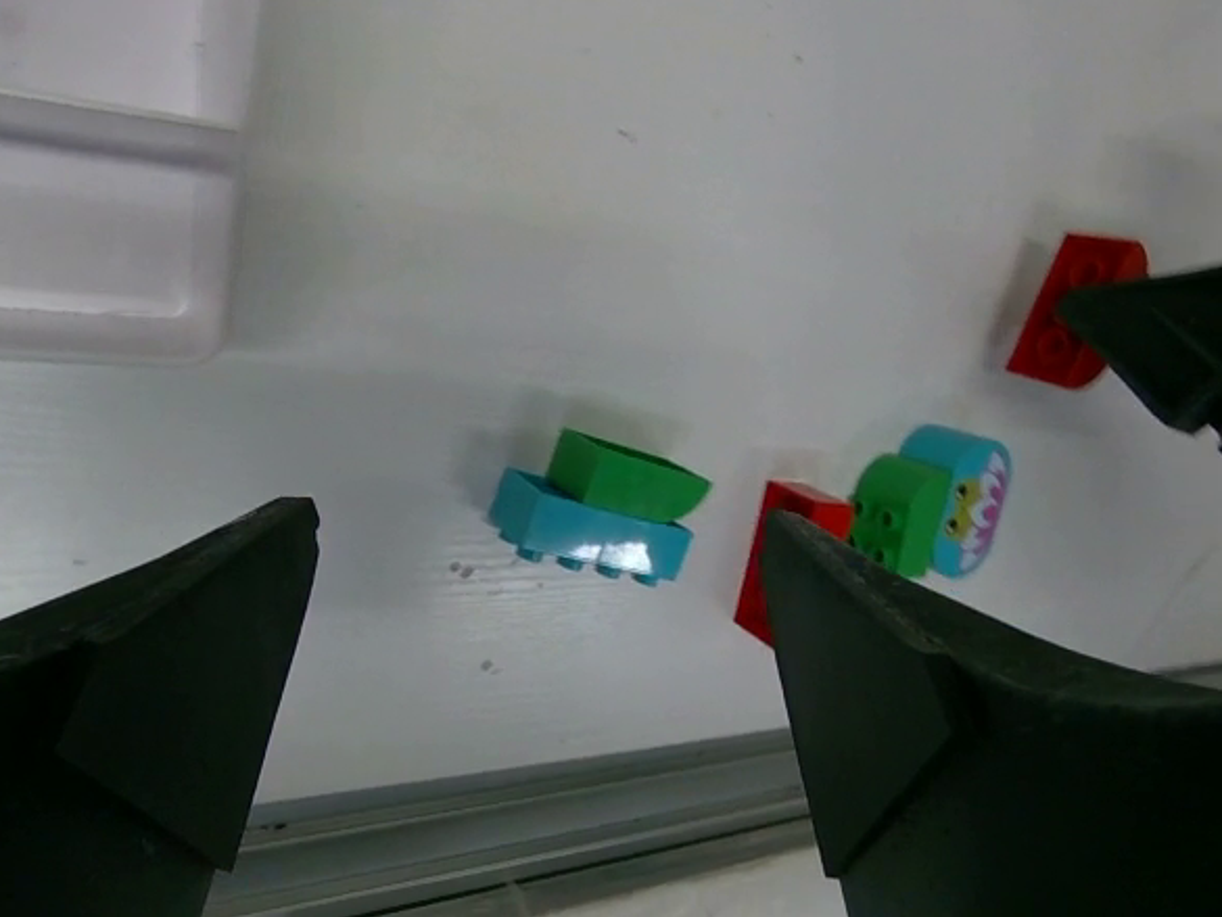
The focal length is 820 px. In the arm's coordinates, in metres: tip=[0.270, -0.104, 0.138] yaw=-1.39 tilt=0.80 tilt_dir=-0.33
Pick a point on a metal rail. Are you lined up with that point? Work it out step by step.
Metal rail: pixel (525, 821)
Spot straight below the gripper: (370, 408)
Gap right in the image ≈ 0.058 m
Gap up in the image ≈ -0.179 m
Image right, in the arm's axes = (cos(yaw), sin(yaw)) = (cos(-1.39), sin(-1.39)) = (0.180, -0.984)
Image up, in the arm's axes = (-sin(yaw), cos(yaw)) = (0.984, 0.180)
Move = gap right * image right + gap up * image up = 0.058 * (0.180, -0.984) + (-0.179) * (0.984, 0.180) = (-0.166, -0.089) m
Goal = tip + move = (0.270, -0.104) + (-0.166, -0.089) = (0.104, -0.193) m
Length of the move = sqrt((-0.166)^2 + (-0.089)^2) = 0.188 m
Lined up (within 0.02 m)? 0.188 >= 0.02, so no
